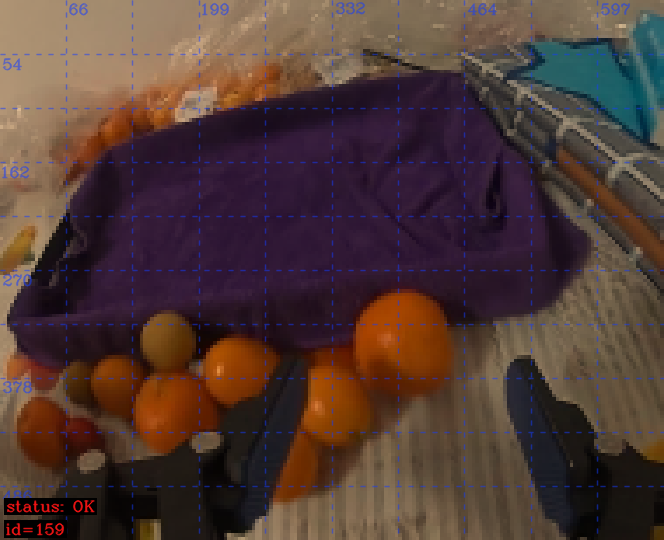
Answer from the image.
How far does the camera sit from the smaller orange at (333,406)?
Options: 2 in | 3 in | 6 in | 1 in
6 in
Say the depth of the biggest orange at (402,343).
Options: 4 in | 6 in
6 in
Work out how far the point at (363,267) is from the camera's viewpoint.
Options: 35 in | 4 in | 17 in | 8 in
8 in
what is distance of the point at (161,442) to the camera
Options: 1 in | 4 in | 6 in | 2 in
6 in
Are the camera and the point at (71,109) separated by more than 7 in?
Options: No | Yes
Yes
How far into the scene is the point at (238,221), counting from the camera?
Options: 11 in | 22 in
11 in
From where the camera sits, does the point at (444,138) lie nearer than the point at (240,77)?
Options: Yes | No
Yes
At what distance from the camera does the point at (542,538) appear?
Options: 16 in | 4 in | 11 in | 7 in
4 in
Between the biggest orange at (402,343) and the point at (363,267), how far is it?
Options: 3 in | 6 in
3 in
